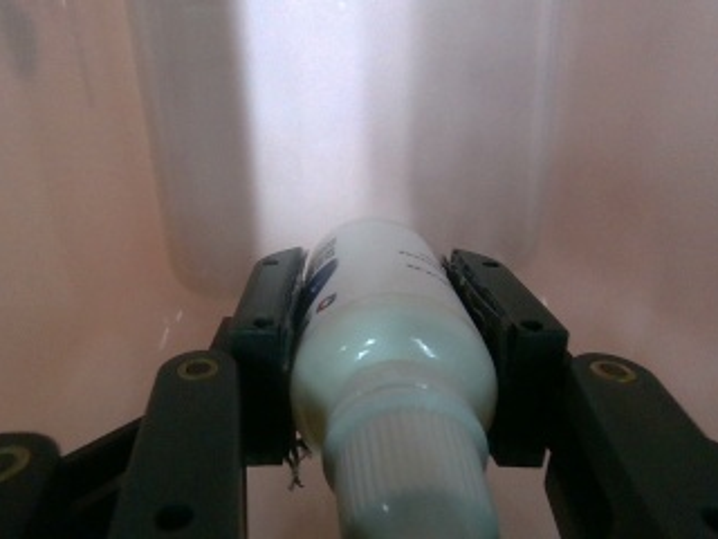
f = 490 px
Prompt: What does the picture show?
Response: A black two-fingered gripper holds a white bottle with a ribbed cap inside a pale pinkish container.

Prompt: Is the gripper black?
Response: Yes, it's black.

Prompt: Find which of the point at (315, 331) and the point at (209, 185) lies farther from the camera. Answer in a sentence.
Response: That would be the point at (209, 185).

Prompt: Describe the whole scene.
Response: Two black gripper jaws are closed around the sides of a white bottle, with its ribbed cap pointing toward the camera. Smooth, pale pinkish surfaces surround it, looking like the inside of a bin or tub. A brighter band of light falls on the surface behind the bottle.

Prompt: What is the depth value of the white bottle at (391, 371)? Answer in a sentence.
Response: The depth is 67 mm.

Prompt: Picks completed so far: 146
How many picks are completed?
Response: 146 picks have been completed so far.

